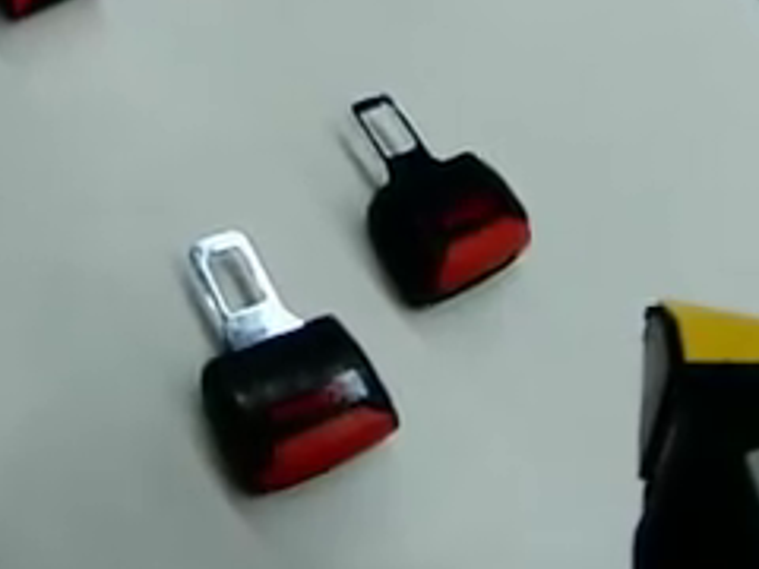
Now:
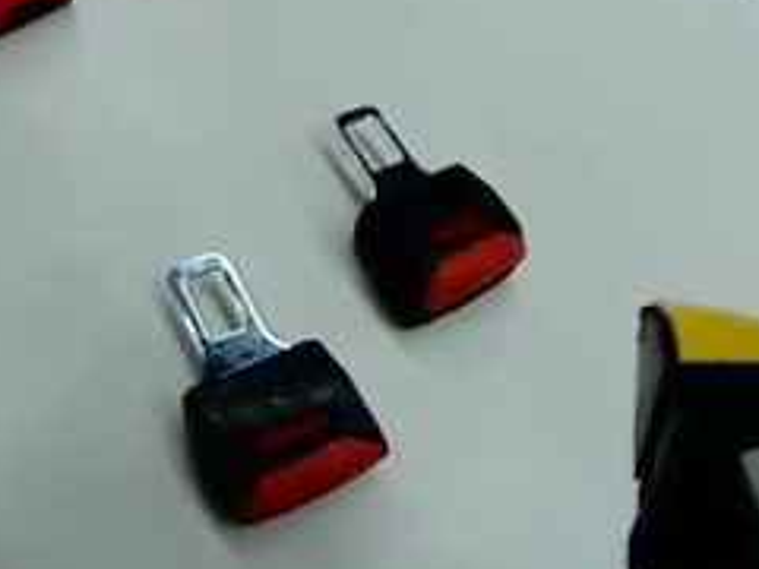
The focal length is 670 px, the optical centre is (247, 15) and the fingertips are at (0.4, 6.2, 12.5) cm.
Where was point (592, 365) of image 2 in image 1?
[597, 347]
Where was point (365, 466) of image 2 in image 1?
[377, 438]
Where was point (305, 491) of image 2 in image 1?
[318, 462]
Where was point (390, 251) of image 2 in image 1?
[402, 234]
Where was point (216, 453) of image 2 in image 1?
[233, 424]
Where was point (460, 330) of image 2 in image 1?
[469, 311]
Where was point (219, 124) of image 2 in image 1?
[238, 109]
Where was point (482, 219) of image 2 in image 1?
[489, 206]
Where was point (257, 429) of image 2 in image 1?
[272, 401]
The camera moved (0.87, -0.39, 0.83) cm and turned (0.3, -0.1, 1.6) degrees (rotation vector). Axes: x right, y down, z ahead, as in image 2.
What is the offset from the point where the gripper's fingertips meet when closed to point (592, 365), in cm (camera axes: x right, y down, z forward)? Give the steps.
Same point in image 1: (597, 347)
Lens distortion: too large to triangulate
Depth ≈ 20.3 cm
Right of the camera ≈ 13.0 cm
Down from the camera ≈ 13.2 cm
Offset = (right, down, depth) - fingertips = (13.0, 13.2, 20.3) - (0.4, 6.2, 12.5) = (12.6, 7.0, 7.8) cm
Is that point where the fingertips would close? no
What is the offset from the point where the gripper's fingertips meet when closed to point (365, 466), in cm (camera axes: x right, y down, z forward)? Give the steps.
Same point in image 1: (377, 438)
Lens distortion: too large to triangulate
Depth ≈ 16.4 cm
Right of the camera ≈ 3.5 cm
Down from the camera ≈ 13.4 cm
Offset = (right, down, depth) - fingertips = (3.5, 13.4, 16.4) - (0.4, 6.2, 12.5) = (3.1, 7.2, 3.9) cm
Is that point where the fingertips would close? no
